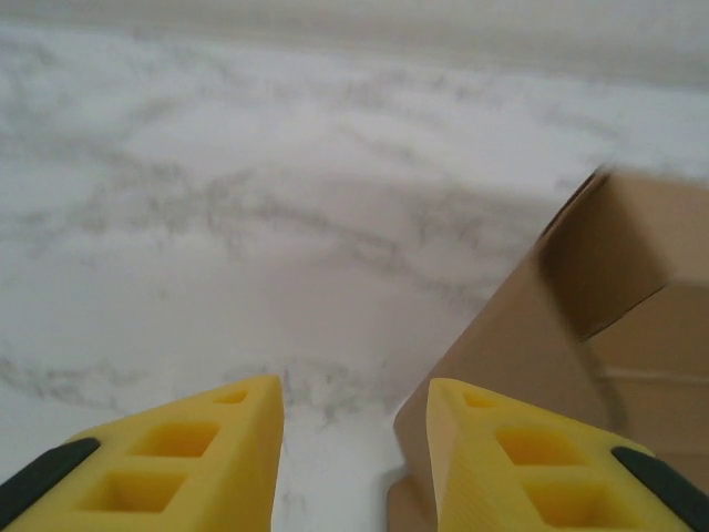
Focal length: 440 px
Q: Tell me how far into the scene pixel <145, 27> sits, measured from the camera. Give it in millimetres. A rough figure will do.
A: 414 millimetres
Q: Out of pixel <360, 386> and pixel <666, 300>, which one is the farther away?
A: pixel <360, 386>
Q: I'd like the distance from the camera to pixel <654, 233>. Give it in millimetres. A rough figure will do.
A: 129 millimetres
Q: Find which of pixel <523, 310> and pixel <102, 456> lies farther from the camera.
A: pixel <523, 310>
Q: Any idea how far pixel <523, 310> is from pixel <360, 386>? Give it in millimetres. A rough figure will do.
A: 124 millimetres
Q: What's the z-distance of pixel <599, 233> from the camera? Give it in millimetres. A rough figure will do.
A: 142 millimetres
